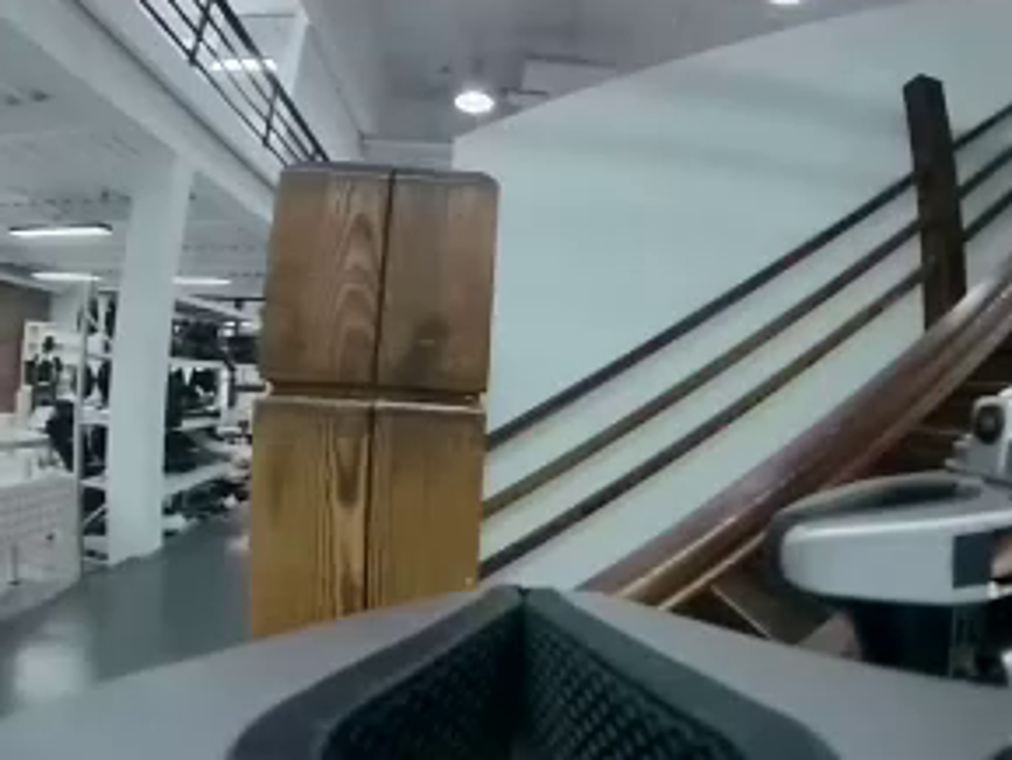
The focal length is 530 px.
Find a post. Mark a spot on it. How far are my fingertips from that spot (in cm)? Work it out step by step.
Where the fingertips would meet: pixel (549, 582), depth ~ 11.0 cm
Post: pixel (383, 260), depth ~ 33.2 cm
Forward = object depth - fingertip depth = 33.2 - 11.0 = 22.2 cm
Right of the fingertips ~ -9.1 cm
Down from the fingertips ~ -10.4 cm
Total distance = sqrt(forward**2 + right**2 + down**2) = sqrt(22.2**2 + (-9.1)**2 + (-10.4)**2) = 26.1 cm
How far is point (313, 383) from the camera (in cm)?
32.5
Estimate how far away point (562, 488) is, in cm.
175.2
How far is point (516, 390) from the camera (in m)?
1.738
